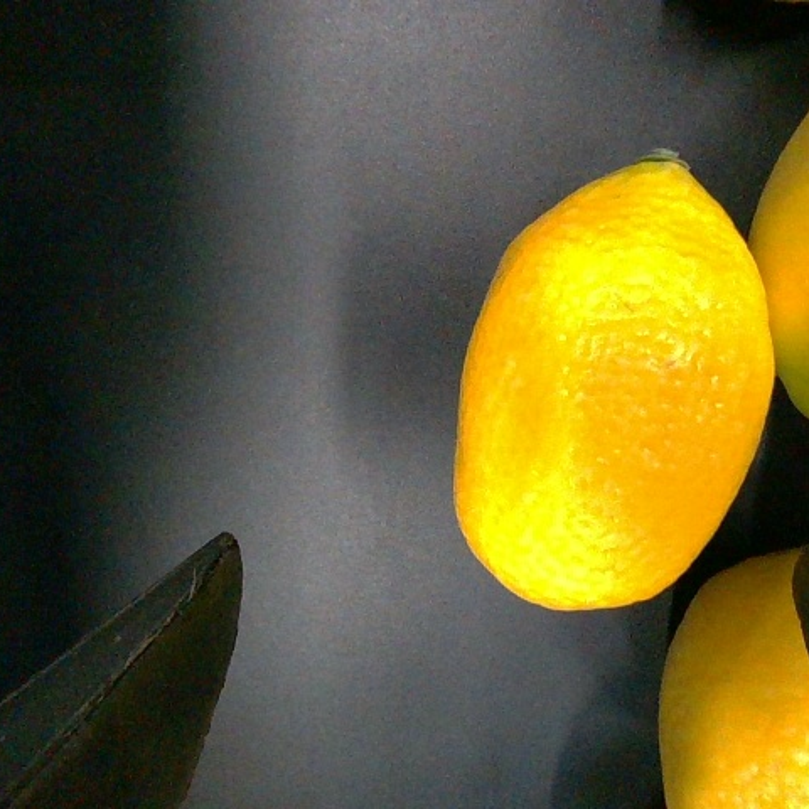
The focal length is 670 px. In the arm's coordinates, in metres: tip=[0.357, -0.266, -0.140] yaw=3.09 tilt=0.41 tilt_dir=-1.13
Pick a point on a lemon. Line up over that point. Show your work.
Lemon: pixel (616, 388)
Going straight down, the gripper lands at: (522, 540)
Offset right in the image ≈ 0.013 m
Offset up in the image ≈ 0.026 m
Image right, in the arm's axes = (cos(yaw), sin(yaw)) = (cos(3.09), sin(3.09)) = (-0.999, 0.052)
Image up, in the arm's axes = (-sin(yaw), cos(yaw)) = (-0.052, -0.999)
Move = offset right × image right + offset up × image up = 0.013 × (-0.999, 0.052) + 0.026 × (-0.052, -0.999) = (-0.014, -0.025) m
Target = tip + move = (0.357, -0.266) + (-0.014, -0.025) = (0.343, -0.291) m
Length of the move = √((-0.014)² + (-0.025)²) = 0.029 m
Lined up already (within 0.02 m)? 0.029 ≥ 0.02, so no
